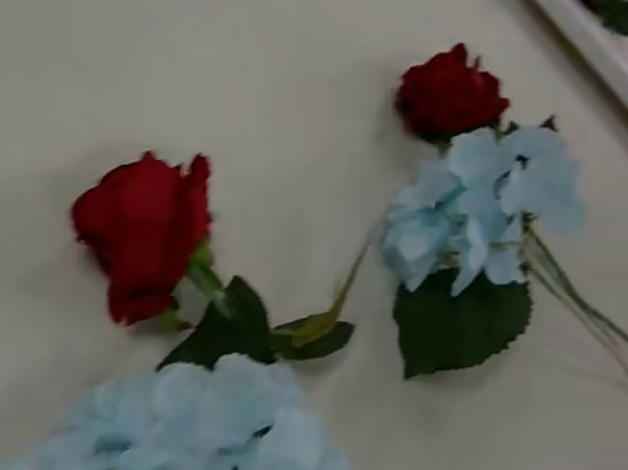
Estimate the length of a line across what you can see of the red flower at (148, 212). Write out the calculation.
True size ≈ 6.5 cm
Opposite edges: (128, 165), (178, 282)
Size in pixels = sqrt((178 - 128)^2 + (282 - 165)^2) = 127 px
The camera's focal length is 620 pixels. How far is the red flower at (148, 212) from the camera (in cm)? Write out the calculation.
Depth = focal length * true size / size in pixels = 620 * 6.5 / 127 = 31.7 cm
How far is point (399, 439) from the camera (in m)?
0.40
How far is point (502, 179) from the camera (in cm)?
38.1
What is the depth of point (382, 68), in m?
0.54
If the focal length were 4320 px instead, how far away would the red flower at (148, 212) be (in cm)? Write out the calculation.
Depth = focal length * true size / size in pixels = 4320 * 6.5 / 127 = 221.1 cm
